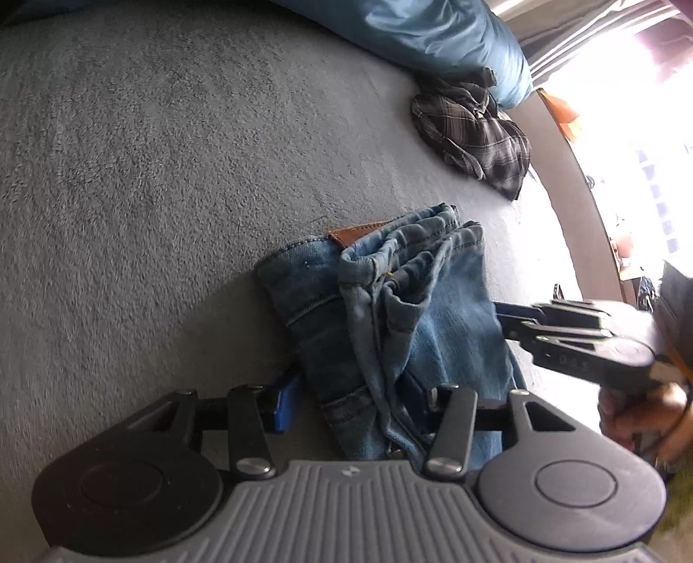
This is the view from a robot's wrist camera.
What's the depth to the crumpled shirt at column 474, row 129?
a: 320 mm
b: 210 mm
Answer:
a
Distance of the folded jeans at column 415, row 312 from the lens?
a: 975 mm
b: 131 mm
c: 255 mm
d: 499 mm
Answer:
b
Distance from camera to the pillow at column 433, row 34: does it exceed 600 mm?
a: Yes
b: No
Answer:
b
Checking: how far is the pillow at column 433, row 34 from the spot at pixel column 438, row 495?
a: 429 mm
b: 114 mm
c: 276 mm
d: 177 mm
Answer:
a
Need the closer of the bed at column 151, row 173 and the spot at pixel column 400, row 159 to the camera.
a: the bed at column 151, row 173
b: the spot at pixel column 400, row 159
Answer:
a
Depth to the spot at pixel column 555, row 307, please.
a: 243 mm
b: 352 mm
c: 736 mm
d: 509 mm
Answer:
a
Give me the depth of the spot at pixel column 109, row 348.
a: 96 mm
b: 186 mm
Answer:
a
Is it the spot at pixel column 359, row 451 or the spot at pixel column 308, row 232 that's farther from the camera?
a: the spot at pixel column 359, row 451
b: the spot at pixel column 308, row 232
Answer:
b
